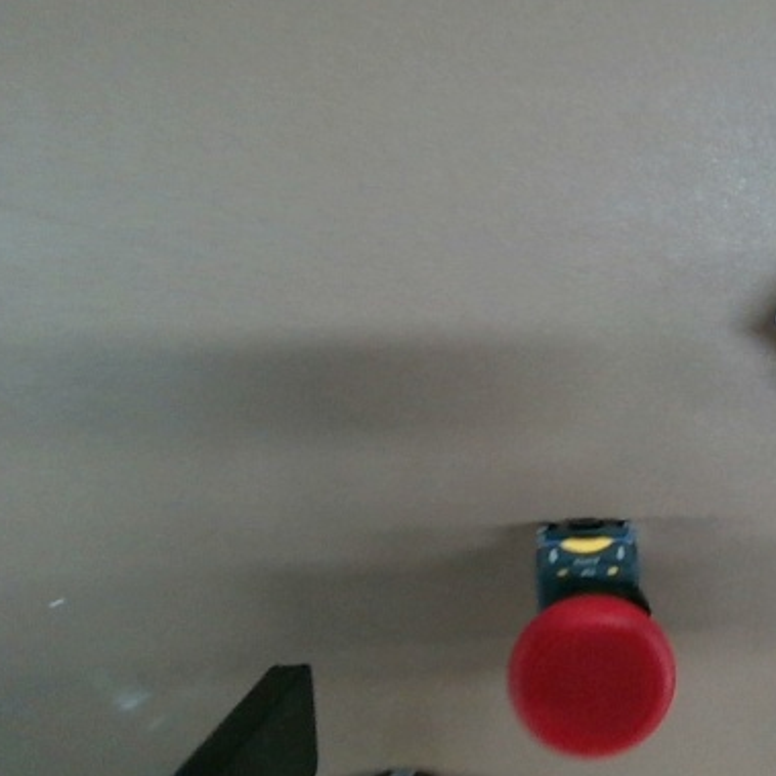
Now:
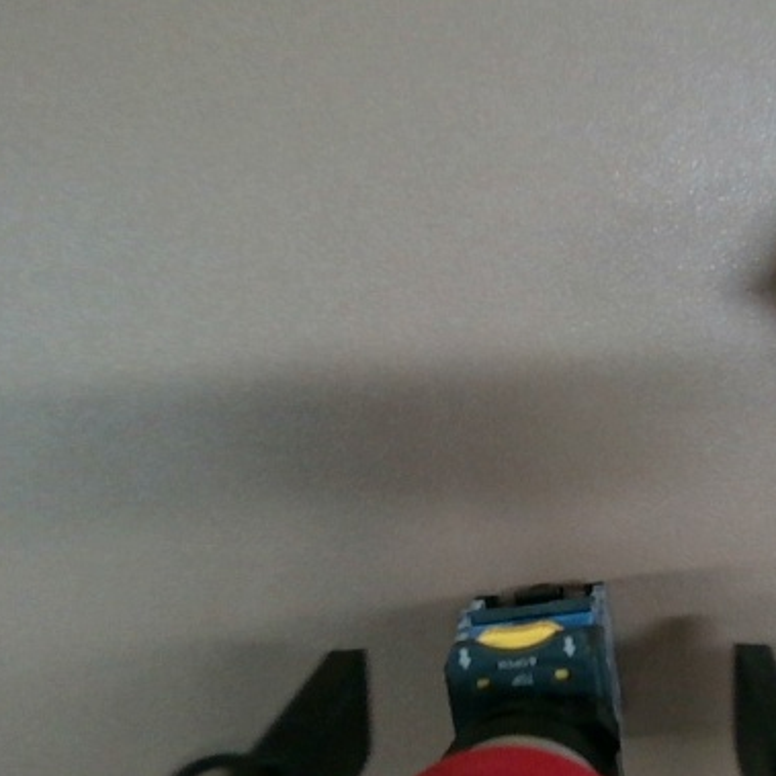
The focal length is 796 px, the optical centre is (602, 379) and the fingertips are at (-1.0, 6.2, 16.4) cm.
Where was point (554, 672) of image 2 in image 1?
[609, 569]
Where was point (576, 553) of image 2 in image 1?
[612, 498]
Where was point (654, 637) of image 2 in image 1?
[661, 560]
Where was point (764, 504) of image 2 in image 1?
[745, 476]
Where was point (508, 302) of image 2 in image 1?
[583, 321]
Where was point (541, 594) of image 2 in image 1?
[589, 524]
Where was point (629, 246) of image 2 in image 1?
[671, 291]
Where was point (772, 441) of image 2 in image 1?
[756, 433]
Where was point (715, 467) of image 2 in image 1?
[714, 448]
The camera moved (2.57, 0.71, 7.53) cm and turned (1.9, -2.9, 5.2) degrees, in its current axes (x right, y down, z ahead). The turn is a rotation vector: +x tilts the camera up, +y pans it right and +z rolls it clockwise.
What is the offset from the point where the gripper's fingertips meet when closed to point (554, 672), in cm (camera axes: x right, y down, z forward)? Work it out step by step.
In image 1: (609, 569)
Lens distortion: small
Without the rotation = (609, 569) rotated by (-1.9, 2.9, -5.2) degrees = (668, 594)
Shift in x = 668 - 554 = 114 px
Pixels from centre = 668 - 602 = 66 px
Depth = (focal length * move right - pixels from centre * move ahead) / shift = (796 * 2.57 - 66 * 7.53) / 114 = (2045.72 - 496.98) / 114 = 1548.74 / 114 = 13.6 cm
Right of the camera = (x - centre x) * depth / focal length = (554 - 602) * 13.6 / 796 = -0.8 cm
Down from the camera = (y - centre y) * depth / focal length = (672 - 379) * 13.6 / 796 = 5.0 cm
From the fingertips = (right, down, depth) - fingertips = (-0.8, 5.0, 13.6) - (-1.0, 6.2, 16.4) = (0.2, -1.2, -2.8) cm
Between the fingers? maybe
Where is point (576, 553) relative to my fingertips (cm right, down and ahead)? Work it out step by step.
In image 1: (612, 498)
Lens distortion: small
Without the rotation = (612, 498) rotated by (-1.9, 2.9, -5.2) degrees = (665, 522)
Shift in x = 665 - 576 = 89 px
Pixels from centre = 665 - 602 = 63 px
Depth = (focal length * move right - pixels from centre * move ahead) / shift = (796 * 2.57 - 63 * 7.53) / 89 = (2045.72 - 474.39) / 89 = 1571.33 / 89 = 17.7 cm
Right of the camera = (x - centre x) * depth / focal length = (576 - 602) * 17.7 / 796 = -0.6 cm
Down from the camera = (y - centre y) * depth / focal length = (553 - 379) * 17.7 / 796 = 3.9 cm
From the fingertips = (right, down, depth) - fingertips = (-0.6, 3.9, 17.7) - (-1.0, 6.2, 16.4) = (0.4, -2.3, 1.3) cm
Between the fingers? no
